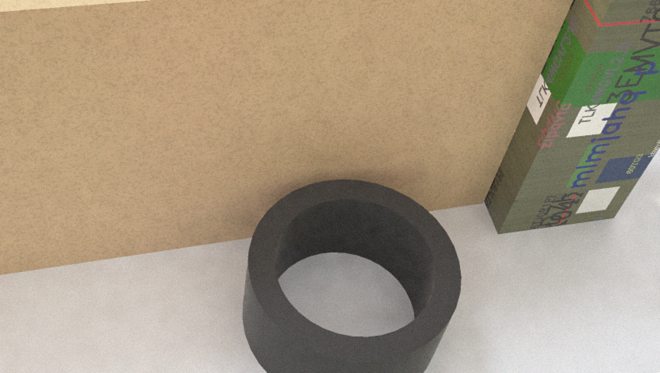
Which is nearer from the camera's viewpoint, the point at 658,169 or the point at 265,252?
the point at 265,252

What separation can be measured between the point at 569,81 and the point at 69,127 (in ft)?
0.72

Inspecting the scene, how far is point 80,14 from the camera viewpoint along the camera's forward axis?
334mm

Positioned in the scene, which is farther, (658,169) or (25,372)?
(658,169)

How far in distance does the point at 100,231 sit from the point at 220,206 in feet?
0.20

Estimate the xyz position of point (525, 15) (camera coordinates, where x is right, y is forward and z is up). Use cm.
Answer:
(8.6, 39.9, 7.5)

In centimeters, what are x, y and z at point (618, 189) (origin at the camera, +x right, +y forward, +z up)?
(15.8, 49.7, -0.1)

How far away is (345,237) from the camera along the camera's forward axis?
1.552 feet

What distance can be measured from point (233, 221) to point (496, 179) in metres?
0.15

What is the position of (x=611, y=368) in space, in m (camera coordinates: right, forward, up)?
(0.144, 0.463, -0.093)

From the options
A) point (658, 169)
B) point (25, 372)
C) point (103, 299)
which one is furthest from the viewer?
point (658, 169)

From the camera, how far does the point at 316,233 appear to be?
0.46 meters

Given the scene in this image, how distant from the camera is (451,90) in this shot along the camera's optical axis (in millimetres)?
427

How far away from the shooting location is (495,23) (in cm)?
39.8

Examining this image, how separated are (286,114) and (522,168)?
0.13 metres

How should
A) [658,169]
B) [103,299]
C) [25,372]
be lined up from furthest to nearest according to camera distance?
1. [658,169]
2. [103,299]
3. [25,372]

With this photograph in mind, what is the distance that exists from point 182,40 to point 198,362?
6.38 inches

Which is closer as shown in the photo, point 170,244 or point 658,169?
point 170,244

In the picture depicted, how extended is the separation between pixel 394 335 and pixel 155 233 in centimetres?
13.5

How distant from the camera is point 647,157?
0.48m

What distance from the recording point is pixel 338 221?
461 millimetres

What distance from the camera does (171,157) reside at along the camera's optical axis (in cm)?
41.2

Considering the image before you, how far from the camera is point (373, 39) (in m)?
0.39
